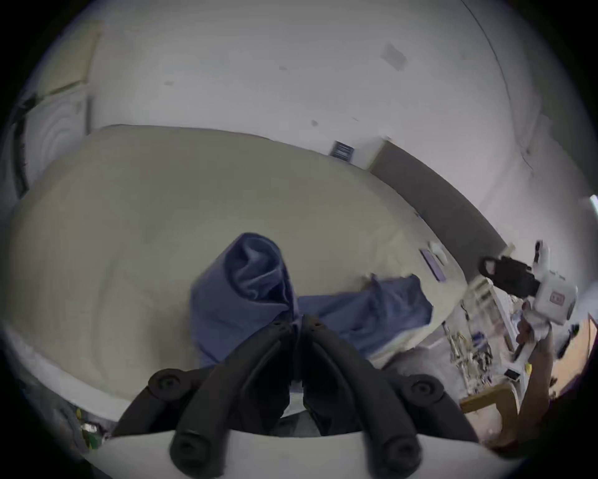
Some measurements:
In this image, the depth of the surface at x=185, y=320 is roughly 198 mm.
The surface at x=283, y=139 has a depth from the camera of 1063 mm.
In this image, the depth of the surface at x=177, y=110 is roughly 690 mm.
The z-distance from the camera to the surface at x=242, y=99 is 792 mm.
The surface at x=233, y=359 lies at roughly 61 mm from the camera.
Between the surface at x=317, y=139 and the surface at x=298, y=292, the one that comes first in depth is the surface at x=298, y=292.
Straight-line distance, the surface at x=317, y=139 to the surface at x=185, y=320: 1270 mm.
